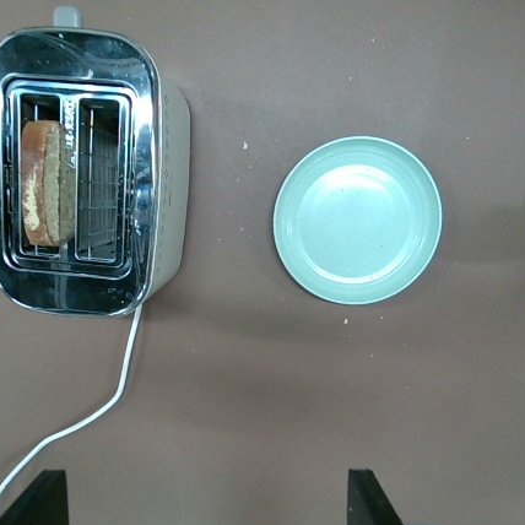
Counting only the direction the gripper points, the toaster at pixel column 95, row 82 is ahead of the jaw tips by 0.250 metres.
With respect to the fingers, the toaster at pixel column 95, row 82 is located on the left.
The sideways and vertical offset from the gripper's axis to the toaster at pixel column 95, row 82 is 0.111 metres to the left and 0.222 metres up.
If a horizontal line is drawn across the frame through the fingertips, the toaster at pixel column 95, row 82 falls above it.
